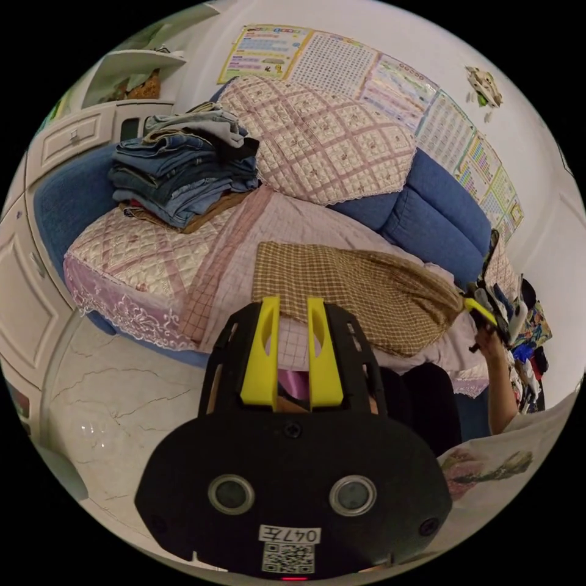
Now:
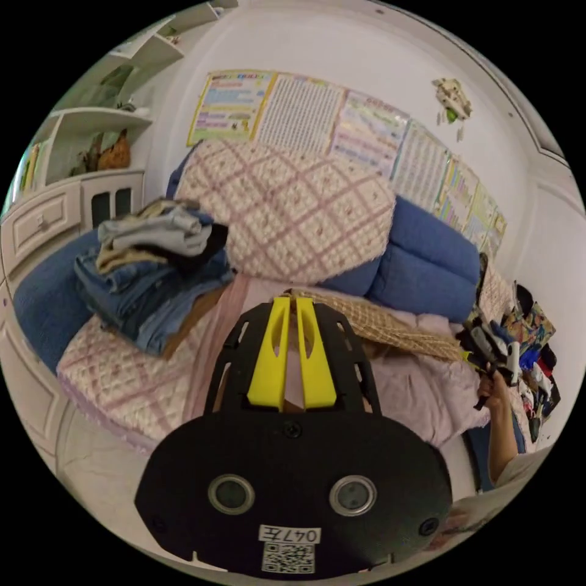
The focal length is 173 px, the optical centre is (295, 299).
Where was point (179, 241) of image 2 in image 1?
[226, 129]
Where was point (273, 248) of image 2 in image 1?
[299, 165]
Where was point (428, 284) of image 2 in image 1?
[439, 233]
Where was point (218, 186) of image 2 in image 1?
[253, 110]
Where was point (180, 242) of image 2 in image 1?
[226, 130]
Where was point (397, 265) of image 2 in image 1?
[412, 206]
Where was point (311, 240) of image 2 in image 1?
[335, 163]
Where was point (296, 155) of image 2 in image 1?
[328, 94]
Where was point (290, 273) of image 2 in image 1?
[312, 191]
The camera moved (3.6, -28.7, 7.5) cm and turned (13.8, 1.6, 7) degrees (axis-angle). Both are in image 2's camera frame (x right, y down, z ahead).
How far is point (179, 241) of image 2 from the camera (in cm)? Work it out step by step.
In image 1: (226, 129)
Lens distortion: too large to triangulate
Depth ≈ 47.1 cm
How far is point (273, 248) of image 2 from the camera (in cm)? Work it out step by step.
In image 1: (299, 165)
Lens distortion: too large to triangulate
Depth ≈ 94.8 cm
